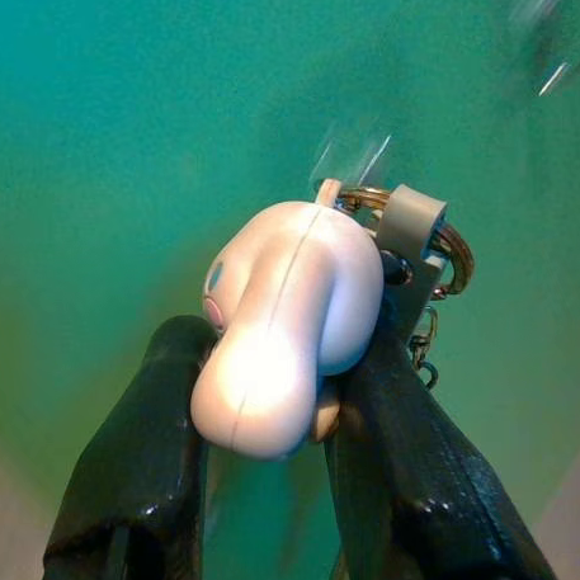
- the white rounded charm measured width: 2.5 cm
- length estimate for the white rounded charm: 3.8 cm
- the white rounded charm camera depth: 7.2 cm
